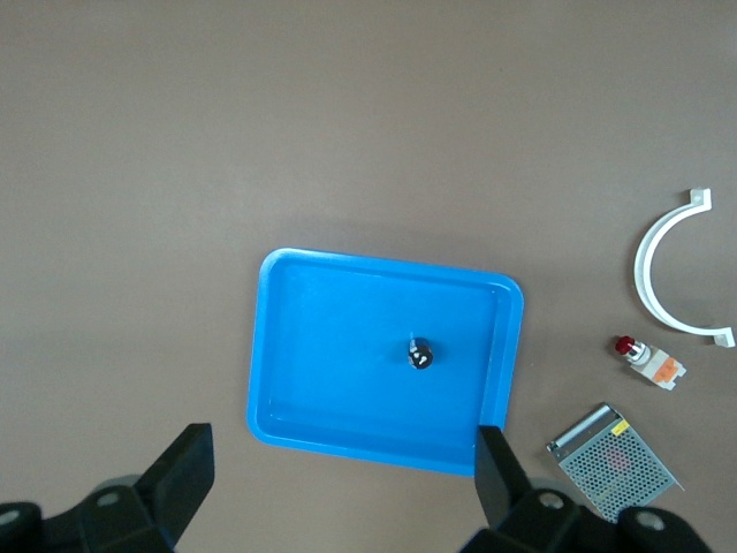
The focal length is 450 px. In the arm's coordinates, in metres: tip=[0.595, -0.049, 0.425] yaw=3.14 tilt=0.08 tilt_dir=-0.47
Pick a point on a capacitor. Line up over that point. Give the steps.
Capacitor: pixel (419, 351)
Going straight down, the gripper lands at: (387, 310)
Error right in the image ≈ 0.040 m
Error up in the image ≈ -0.045 m
Image right, in the arm's axes = (cos(yaw), sin(yaw)) = (cos(3.14), sin(3.14)) = (-1.000, 0.002)
Image up, in the arm's axes = (-sin(yaw), cos(yaw)) = (-0.002, -1.000)
Move = error right × image right + error up × image up = 0.040 × (-1.000, 0.002) + (-0.045) × (-0.002, -1.000) = (-0.040, 0.045) m
New position = tip + move = (0.595, -0.049) + (-0.040, 0.045) = (0.555, -0.004) m
Length of the move = √((-0.040)² + 0.045²) = 0.060 m
Already lined up (within 0.02 m)? 0.060 ≥ 0.02, so no
